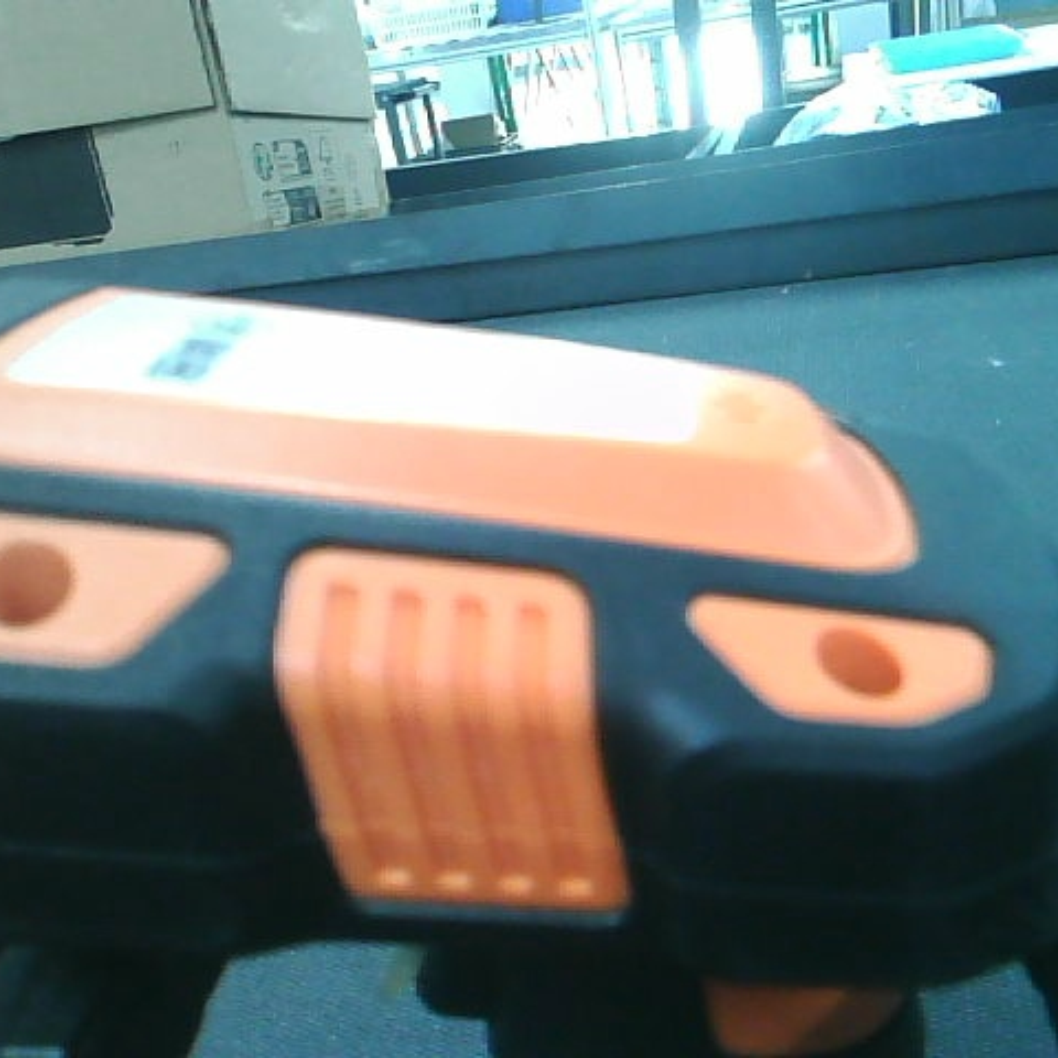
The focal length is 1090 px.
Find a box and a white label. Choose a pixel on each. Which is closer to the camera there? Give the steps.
Box: at (82, 126), depth ≈ 78.6 cm
White label: at (263, 358), depth ≈ 8.5 cm
Compare the depths: 8.5 < 78.6
Answer: white label
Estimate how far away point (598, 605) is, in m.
0.07
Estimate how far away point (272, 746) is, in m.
0.07
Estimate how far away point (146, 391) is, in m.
0.08
